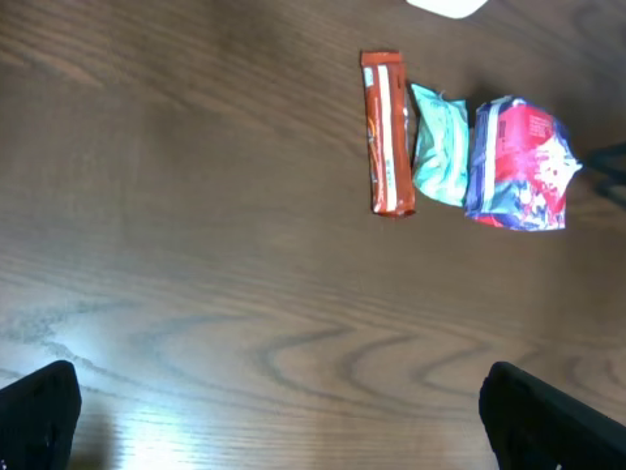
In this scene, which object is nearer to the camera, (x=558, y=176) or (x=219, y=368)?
(x=219, y=368)

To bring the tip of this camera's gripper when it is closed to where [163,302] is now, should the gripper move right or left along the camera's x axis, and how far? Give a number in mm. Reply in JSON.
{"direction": "left", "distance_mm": 129}

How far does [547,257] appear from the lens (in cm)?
56.9

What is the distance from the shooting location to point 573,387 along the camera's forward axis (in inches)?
23.26

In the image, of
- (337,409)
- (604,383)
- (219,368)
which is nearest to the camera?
(219,368)

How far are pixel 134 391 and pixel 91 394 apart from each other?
0.119 ft

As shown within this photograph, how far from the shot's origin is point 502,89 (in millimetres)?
537

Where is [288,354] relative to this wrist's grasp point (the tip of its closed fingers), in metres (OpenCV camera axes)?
(-0.016, 0.087, 0.334)

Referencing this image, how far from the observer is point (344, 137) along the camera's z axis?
451 millimetres

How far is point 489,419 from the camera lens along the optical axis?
0.316 ft

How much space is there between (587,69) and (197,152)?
0.535 m

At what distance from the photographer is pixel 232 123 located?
15.89 inches

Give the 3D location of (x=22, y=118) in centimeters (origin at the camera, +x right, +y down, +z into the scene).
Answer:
(-24.3, -9.8, 33.2)

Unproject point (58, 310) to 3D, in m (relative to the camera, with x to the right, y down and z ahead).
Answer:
(-0.219, 0.065, 0.344)

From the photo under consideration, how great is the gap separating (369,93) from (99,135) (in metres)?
0.273

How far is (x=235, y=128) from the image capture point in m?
0.405

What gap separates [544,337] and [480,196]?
228 mm

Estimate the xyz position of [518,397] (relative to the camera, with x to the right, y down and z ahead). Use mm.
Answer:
(39, 31, 85)

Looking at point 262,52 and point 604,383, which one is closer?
point 262,52

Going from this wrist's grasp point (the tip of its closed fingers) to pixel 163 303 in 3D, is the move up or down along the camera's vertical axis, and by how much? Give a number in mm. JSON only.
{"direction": "down", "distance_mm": 29}

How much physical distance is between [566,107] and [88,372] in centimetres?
64.2

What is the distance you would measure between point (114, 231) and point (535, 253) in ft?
1.639

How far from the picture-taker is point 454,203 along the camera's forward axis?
489 mm

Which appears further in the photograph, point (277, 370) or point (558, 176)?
point (558, 176)

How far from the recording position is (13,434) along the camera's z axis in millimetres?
72

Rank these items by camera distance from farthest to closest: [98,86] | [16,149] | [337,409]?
[337,409]
[98,86]
[16,149]

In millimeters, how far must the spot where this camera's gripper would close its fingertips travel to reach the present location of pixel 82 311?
323
